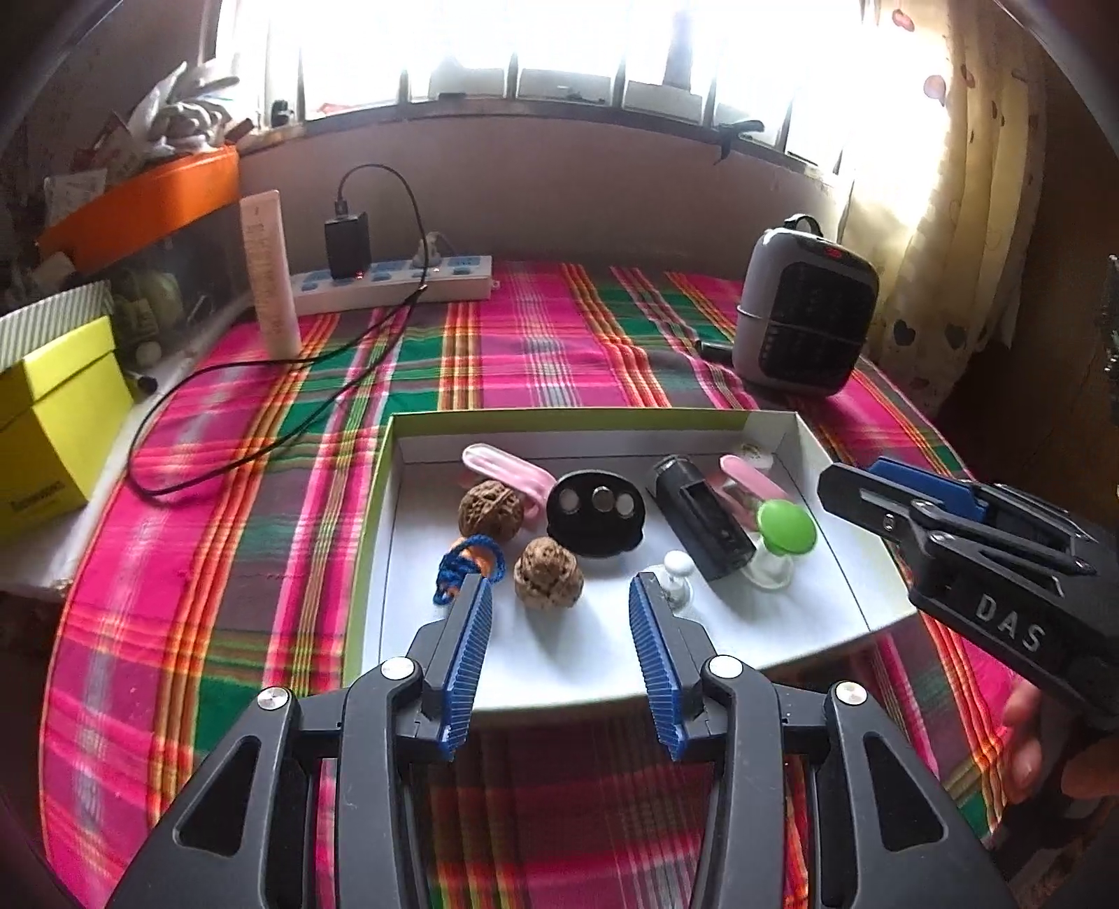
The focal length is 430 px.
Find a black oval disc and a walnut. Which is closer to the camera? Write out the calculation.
Black oval disc: pixel (596, 512), depth ≈ 19.7 cm
Walnut: pixel (547, 572), depth ≈ 16.0 cm
Comparison: 16.0 < 19.7
Closer: walnut
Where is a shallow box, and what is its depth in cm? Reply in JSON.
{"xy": [840, 554], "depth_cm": 20.3}
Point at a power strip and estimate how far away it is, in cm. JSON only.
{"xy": [392, 284], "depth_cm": 37.0}
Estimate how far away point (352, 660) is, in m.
0.123
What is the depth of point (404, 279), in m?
0.375
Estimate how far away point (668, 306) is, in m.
0.432
